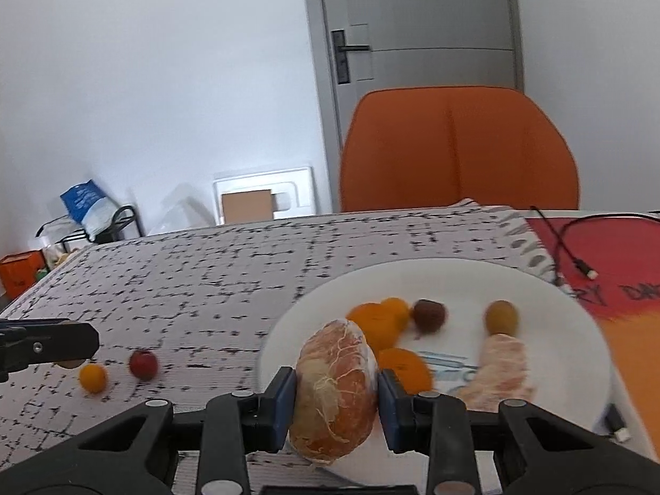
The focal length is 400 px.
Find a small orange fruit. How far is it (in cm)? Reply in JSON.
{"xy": [93, 377], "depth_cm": 26.0}
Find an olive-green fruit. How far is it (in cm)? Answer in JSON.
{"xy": [502, 317], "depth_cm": 25.4}
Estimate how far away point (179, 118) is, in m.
1.649
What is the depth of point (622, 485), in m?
0.048
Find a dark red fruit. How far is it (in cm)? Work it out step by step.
Position in the image: (429, 315)
Edge pixels: (411, 317), (447, 317)
Span in pixels = 447 - 411 = 36 px
True span ~ 2.5 cm
Distance = focal length * true span / span in pixels = 400 * 2.5 / 36 = 27.8 cm
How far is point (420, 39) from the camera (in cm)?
140.8
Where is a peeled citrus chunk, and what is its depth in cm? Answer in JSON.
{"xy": [335, 391], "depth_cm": 12.1}
